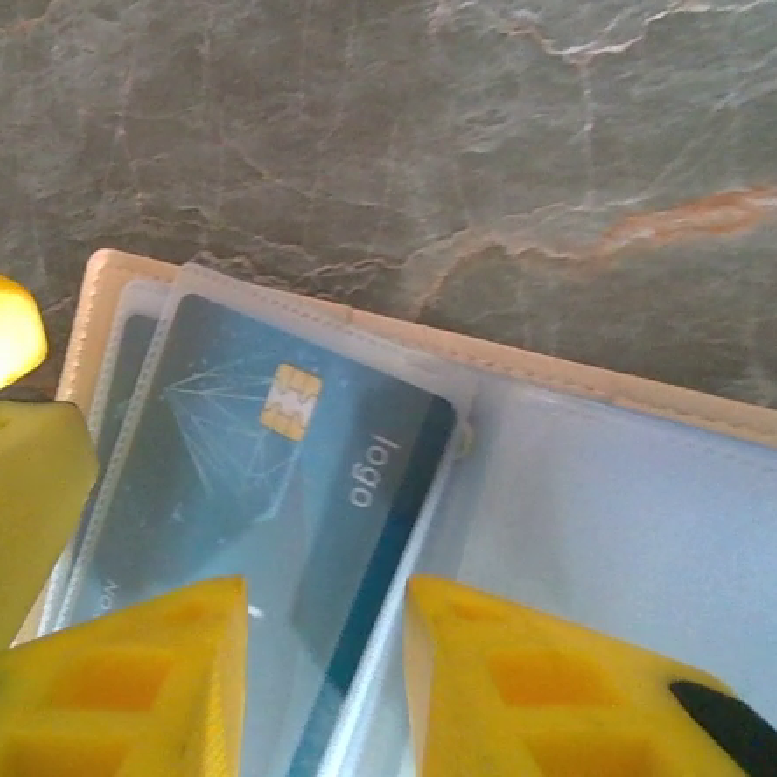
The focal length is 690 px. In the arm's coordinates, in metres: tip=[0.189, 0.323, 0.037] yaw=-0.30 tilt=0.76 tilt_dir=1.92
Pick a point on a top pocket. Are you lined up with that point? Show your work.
Top pocket: at (266, 462)
Going straight down, the gripper lands at: (366, 592)
Error right in the image: about -0.018 m
Error up in the image: about 0.020 m
Image right, in the arm's axes = (cos(yaw), sin(yaw)) = (cos(-0.30), sin(-0.30)) = (0.955, -0.296)
Image up, in the arm's axes = (-sin(yaw), cos(yaw)) = (0.296, 0.955)
Move = error right * image right + error up * image up = -0.018 * (0.955, -0.296) + 0.020 * (0.296, 0.955) = (-0.011, 0.024) m
Goal = tip + move = (0.189, 0.323) + (-0.011, 0.024) = (0.178, 0.347) m
Distance to move = sqrt((-0.011)^2 + 0.024^2) = 0.026 m
Lined up (within 0.02 m)? 0.026 >= 0.02, so no
